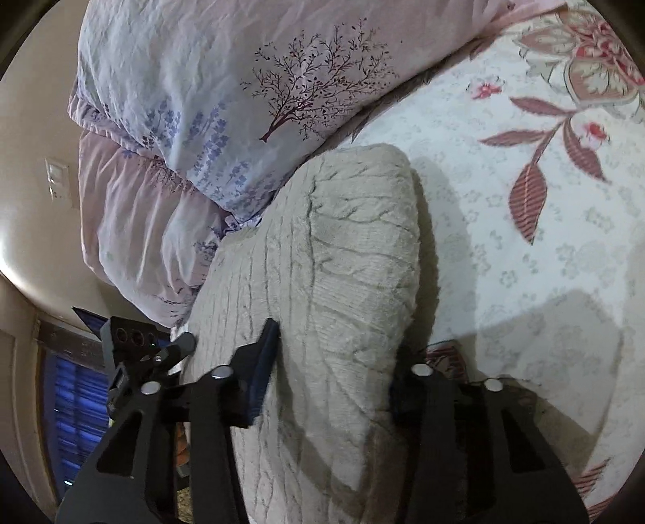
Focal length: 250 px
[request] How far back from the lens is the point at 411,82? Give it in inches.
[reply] I'd estimate 6.2 in.
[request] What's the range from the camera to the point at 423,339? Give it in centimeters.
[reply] It's about 10.3 cm away.
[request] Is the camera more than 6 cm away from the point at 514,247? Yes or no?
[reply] Yes.
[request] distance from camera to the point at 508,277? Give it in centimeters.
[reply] 7.9 cm, roughly.
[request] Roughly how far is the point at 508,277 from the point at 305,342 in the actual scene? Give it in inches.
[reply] ~3.6 in
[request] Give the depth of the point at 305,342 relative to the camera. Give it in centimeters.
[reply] Looks like 10.5 cm.
